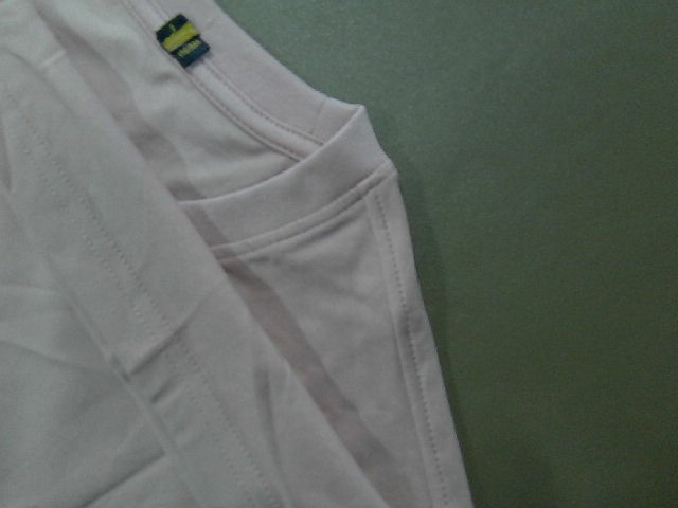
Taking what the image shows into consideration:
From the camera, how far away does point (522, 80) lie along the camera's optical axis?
158 mm

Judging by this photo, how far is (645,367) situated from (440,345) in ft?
0.205

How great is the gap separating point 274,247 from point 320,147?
0.118 feet

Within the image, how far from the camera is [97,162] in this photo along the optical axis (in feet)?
0.533

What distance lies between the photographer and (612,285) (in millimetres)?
152

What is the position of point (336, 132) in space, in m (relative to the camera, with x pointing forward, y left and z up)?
(0.161, 0.001, 0.039)

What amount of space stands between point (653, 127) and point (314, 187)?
0.109m

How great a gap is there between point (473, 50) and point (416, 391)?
111 mm

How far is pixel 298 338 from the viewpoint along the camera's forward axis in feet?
0.520

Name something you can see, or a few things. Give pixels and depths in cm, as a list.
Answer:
- shirt [160,318]: 15.9 cm

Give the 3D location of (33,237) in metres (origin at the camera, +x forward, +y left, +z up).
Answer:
(0.165, 0.103, 0.005)

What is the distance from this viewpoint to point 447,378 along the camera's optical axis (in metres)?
0.154

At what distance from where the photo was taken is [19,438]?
6.40 inches

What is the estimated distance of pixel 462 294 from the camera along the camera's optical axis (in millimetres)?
155

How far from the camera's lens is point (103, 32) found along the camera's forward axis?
168mm
